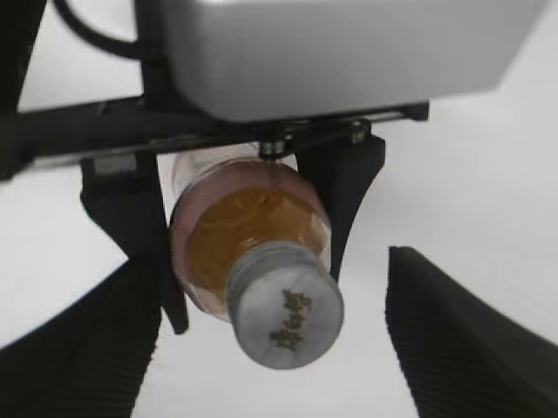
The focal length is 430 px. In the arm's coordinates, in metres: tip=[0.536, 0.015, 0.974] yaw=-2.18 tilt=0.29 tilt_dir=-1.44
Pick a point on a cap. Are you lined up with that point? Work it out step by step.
Cap: pixel (285, 304)
Where the gripper would land: (277, 282)
Error right in the picture ≈ -0.002 m
Error up in the picture ≈ 0.002 m
Picture right, in the arm's axes = (cos(yaw), sin(yaw)) = (cos(-2.18), sin(-2.18)) = (-0.572, -0.820)
Picture up, in the arm's axes = (-sin(yaw), cos(yaw)) = (0.820, -0.572)
Move = error right × picture right + error up × picture up = -0.002 × (-0.572, -0.820) + 0.002 × (0.820, -0.572) = (0.003, 0.000) m
Goal = tip + move = (0.536, 0.015) + (0.003, 0.000) = (0.539, 0.015) m
Length of the move = √(0.003² + 0.000²) = 0.003 m
Lined up (within 0.02 m)? 0.003 < 0.02, so yes
